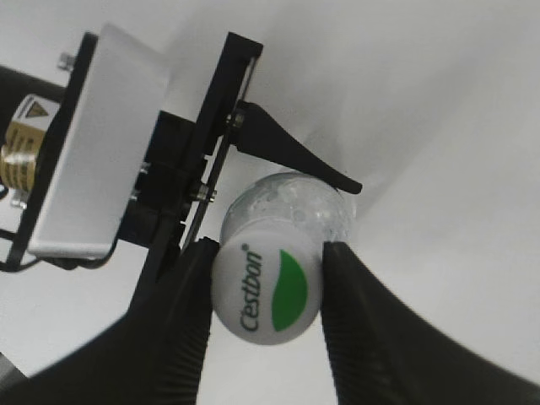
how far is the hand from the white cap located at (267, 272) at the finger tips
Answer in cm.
0.1 centimetres.
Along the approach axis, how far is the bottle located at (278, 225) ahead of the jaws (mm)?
9 millimetres.
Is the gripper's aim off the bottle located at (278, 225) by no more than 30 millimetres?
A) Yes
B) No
A
